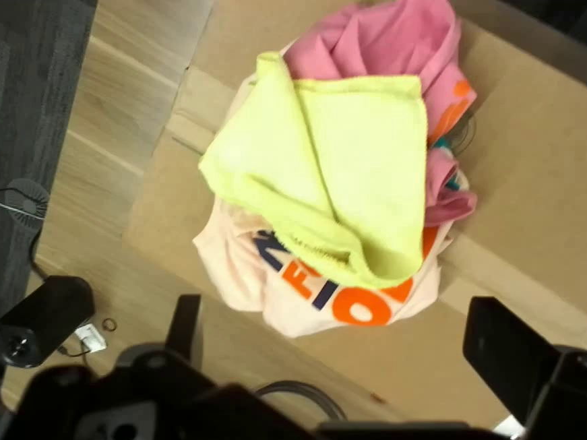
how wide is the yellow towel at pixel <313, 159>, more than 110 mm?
Yes
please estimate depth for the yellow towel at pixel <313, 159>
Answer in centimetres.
About 38.4 cm
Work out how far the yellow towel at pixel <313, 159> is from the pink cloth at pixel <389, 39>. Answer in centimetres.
About 10.2 cm
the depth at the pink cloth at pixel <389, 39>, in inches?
About 14.4 in
